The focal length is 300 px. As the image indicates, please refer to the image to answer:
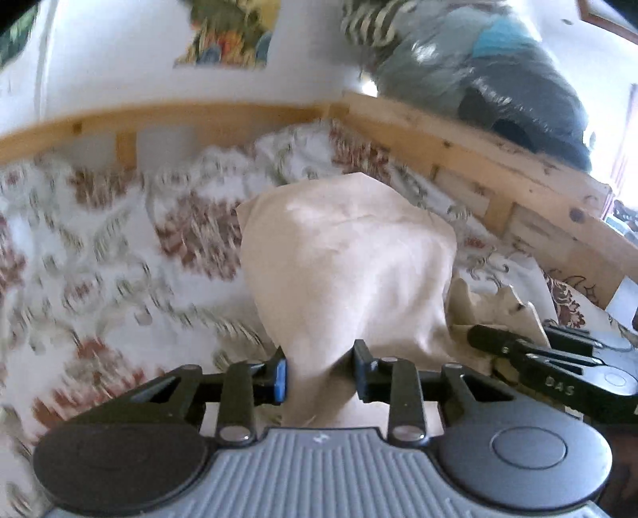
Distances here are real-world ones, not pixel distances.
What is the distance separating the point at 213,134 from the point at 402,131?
42.4cm

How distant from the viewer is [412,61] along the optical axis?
448 mm

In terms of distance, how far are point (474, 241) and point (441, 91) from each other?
295mm

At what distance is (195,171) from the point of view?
1.722 feet

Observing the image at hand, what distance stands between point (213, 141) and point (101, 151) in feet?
0.835

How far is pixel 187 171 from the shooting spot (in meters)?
0.525

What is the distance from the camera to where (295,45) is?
600mm

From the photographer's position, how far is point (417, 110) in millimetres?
575

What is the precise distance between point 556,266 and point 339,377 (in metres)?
0.536

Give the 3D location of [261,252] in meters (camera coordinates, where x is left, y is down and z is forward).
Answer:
(0.038, -0.014, 0.183)

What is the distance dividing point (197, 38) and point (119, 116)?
249 millimetres

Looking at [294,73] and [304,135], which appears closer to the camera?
[304,135]

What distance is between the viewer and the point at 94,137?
0.400 meters

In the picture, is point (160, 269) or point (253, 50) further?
point (253, 50)

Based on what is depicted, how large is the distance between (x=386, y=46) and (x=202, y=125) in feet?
1.403

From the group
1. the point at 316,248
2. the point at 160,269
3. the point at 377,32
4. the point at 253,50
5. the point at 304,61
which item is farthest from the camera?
the point at 304,61

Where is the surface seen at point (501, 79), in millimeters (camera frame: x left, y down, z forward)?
(-315, -343, 357)

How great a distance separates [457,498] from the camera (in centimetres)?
3.7

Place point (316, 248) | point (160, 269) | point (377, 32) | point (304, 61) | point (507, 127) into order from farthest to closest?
point (304, 61) > point (377, 32) > point (507, 127) > point (160, 269) > point (316, 248)

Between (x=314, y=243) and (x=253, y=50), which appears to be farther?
(x=253, y=50)

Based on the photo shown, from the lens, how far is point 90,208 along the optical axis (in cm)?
38.7

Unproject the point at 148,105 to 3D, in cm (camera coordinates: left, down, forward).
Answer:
(35.0, -34.3, 44.6)

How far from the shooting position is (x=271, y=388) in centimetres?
9.0
